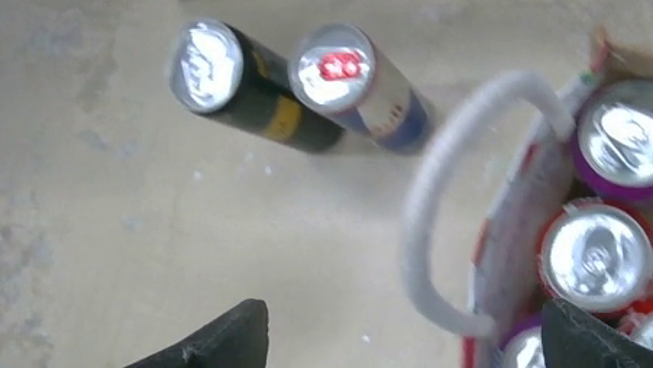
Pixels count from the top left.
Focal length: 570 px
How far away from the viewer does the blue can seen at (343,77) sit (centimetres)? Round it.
32 cm
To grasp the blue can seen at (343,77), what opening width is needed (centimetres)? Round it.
5 cm
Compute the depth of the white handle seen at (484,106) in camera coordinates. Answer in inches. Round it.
7 in
